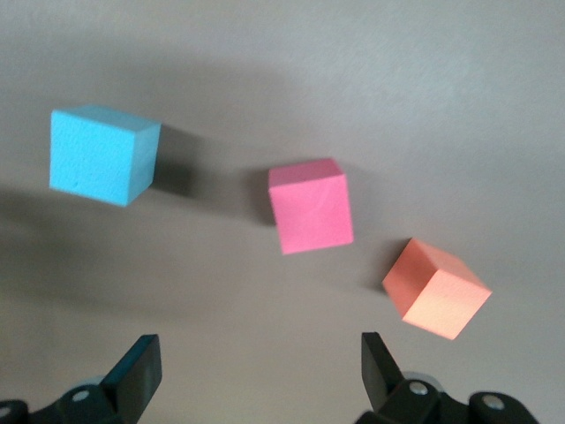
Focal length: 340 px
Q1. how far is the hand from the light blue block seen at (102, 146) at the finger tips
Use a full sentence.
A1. The gap from the gripper tips to the light blue block seen at (102, 146) is around 0.180 metres.

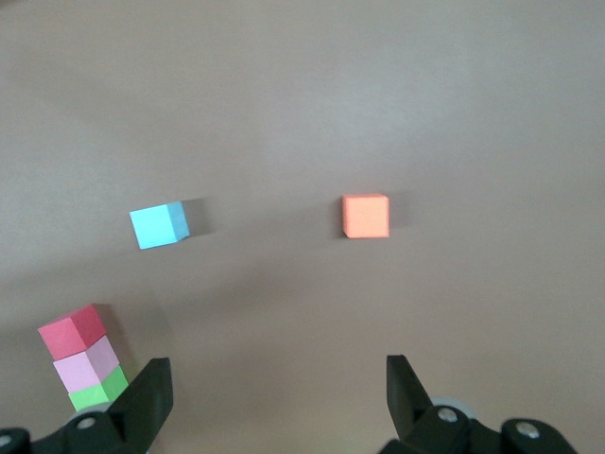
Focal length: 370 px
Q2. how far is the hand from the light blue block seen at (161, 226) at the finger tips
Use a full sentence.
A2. The gap from the gripper tips to the light blue block seen at (161, 226) is around 0.435 metres.

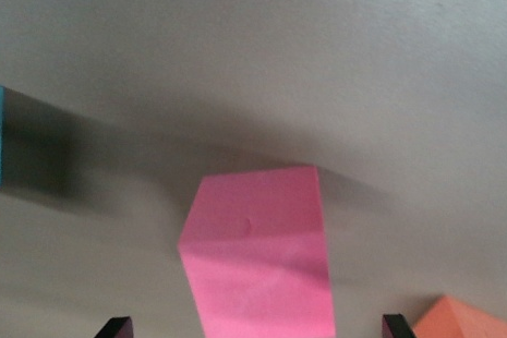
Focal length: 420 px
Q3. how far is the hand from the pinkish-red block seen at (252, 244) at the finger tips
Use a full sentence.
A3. The gap from the gripper tips to the pinkish-red block seen at (252, 244) is around 0.030 metres.

